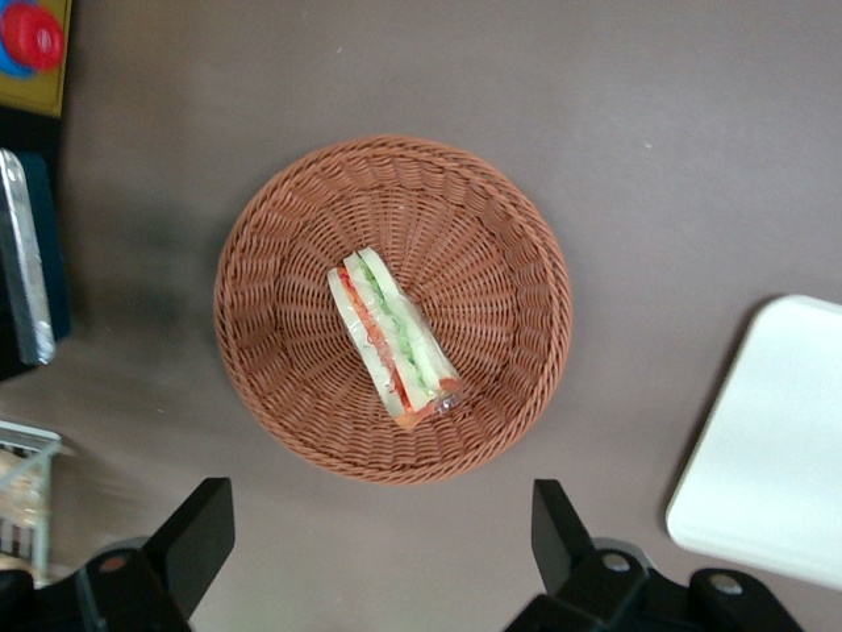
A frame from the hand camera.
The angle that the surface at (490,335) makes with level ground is 5 deg.
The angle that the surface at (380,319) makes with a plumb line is 44 deg.
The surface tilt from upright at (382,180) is 31 deg.
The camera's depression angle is 75 deg.
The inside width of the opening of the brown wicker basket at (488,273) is 0.273 m.
